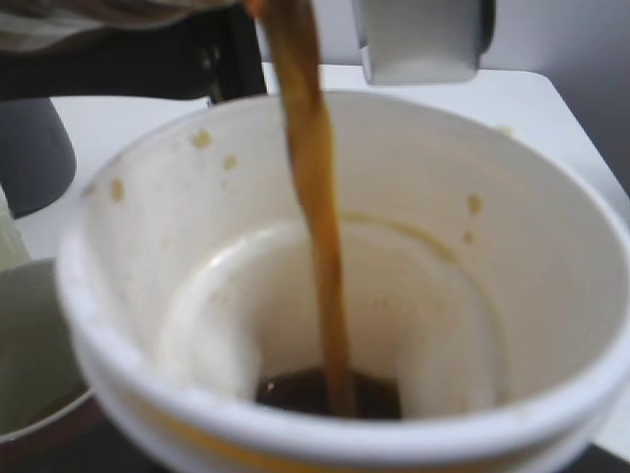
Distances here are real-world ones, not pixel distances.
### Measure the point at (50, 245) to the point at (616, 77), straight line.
61.5 cm

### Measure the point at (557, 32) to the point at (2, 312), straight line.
59.9 cm

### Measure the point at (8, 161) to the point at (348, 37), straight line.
42.3 cm

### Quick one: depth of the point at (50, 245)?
33.2 cm

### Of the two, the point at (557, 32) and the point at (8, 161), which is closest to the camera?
the point at (8, 161)

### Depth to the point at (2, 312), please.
18.5 cm

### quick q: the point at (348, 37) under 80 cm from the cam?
yes

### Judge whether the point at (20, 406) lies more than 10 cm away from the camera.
yes

